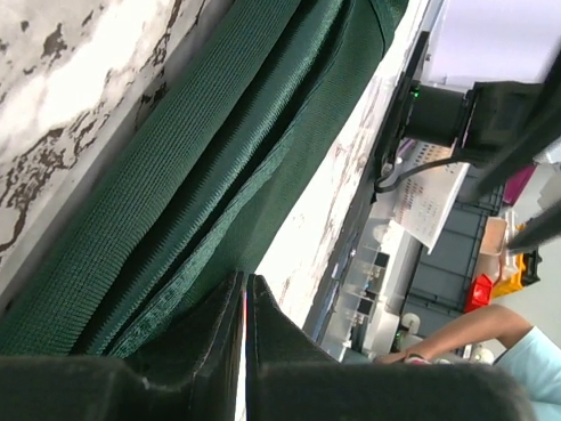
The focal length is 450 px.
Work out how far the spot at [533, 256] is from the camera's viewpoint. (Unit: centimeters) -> 249.5 cm
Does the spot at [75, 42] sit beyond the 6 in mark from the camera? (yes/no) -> no
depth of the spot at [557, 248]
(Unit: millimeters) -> 2651 mm
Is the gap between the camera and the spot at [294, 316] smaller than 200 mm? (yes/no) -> no
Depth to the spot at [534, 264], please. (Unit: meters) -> 2.479 m
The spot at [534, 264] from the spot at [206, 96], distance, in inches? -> 109.6 in
